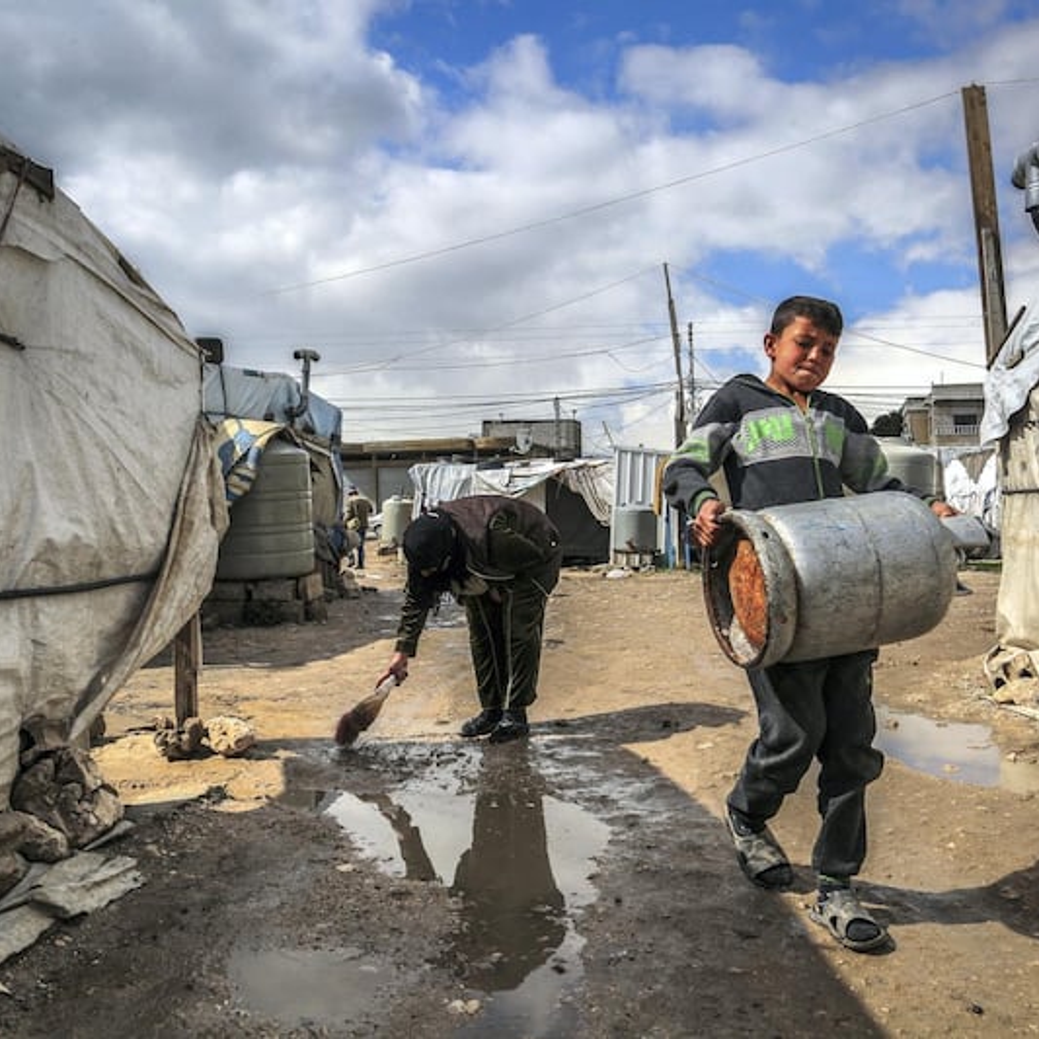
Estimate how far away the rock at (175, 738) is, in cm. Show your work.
Endpoints: (153, 738), (203, 738)
Real size ≈ 25.5 cm
Size in the image = 203 − 153 = 50 px
Focal length ≈ 950 px
Distance from the camera = focal length × real size ÷ size in the image = 950 × 25.5 ÷ 50 = 484.5 cm
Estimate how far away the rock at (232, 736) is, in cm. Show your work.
Endpoints: (202, 740), (255, 740)
Real size ≈ 27.4 cm
Size in the image = 255 − 202 = 53 px
Distance from the camera = focal length × real size ÷ size in the image = 950 × 27.4 ÷ 53 = 491.1 cm
